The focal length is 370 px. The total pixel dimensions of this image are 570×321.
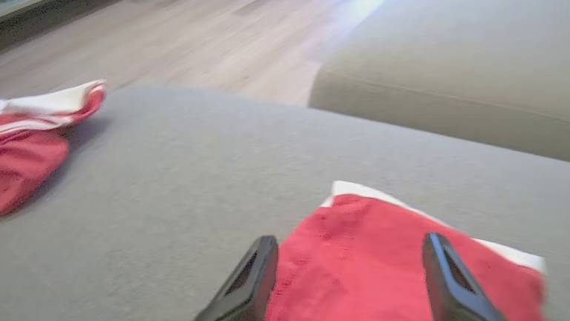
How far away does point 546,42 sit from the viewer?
1.732 ft

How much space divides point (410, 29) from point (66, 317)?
606 millimetres

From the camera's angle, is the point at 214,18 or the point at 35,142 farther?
the point at 214,18

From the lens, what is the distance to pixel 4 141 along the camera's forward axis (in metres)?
0.399

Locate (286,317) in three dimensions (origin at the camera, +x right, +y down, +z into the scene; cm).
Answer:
(0.0, 8.1, 18.3)

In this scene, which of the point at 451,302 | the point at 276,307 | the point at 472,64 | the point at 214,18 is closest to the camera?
the point at 451,302

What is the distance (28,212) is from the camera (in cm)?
37.2

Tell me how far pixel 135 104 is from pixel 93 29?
1.766m

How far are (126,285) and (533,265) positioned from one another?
278 mm

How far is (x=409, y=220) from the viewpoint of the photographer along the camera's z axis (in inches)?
8.26

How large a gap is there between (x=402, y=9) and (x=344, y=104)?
25.0 cm

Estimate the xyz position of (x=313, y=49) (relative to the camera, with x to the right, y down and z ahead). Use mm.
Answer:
(121, -436, 1530)

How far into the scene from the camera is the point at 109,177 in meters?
0.394

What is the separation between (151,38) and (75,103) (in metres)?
1.468

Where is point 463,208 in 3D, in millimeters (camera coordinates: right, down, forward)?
(145, 38, 276)

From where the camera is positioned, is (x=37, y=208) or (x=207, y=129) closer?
(x=37, y=208)

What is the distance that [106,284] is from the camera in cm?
28.6

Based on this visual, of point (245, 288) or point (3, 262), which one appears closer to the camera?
point (245, 288)

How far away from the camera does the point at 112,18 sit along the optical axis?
2.127 m

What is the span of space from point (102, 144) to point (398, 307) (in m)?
0.389

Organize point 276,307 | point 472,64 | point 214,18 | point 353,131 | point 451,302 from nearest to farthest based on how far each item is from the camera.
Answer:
point 451,302, point 276,307, point 353,131, point 472,64, point 214,18

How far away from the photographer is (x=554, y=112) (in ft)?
1.440

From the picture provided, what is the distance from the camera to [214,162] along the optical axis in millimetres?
383
